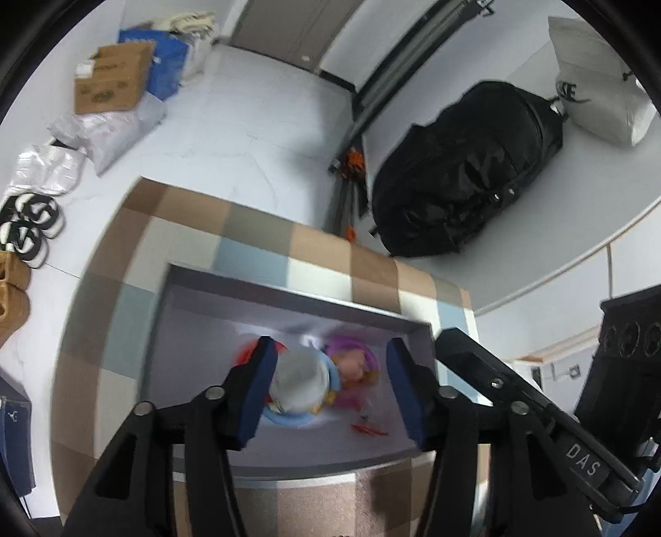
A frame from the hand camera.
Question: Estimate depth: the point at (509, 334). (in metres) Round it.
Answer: Roughly 0.57 m.

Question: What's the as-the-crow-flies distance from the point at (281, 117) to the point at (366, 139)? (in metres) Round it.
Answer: About 0.45 m.

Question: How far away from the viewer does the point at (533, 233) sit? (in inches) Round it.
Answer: About 13 in.

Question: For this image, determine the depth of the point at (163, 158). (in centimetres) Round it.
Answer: It's about 65 cm away.

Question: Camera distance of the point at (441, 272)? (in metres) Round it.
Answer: The depth is 0.54 m.

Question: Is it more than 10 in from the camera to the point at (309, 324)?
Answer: No.

